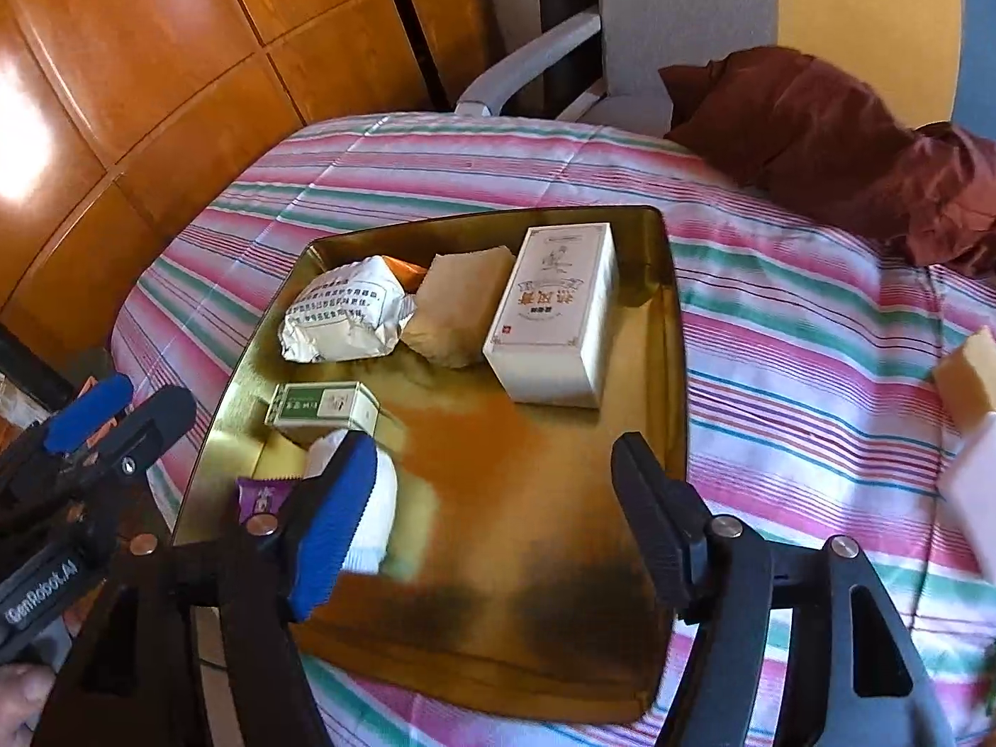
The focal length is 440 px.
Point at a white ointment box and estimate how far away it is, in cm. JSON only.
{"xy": [548, 339], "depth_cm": 20.2}
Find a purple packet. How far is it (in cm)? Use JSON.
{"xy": [264, 495], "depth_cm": 22.3}
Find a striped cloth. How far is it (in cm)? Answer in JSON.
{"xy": [819, 428], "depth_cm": 18.8}
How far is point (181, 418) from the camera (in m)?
0.121
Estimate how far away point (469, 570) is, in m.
0.201
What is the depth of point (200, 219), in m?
0.590
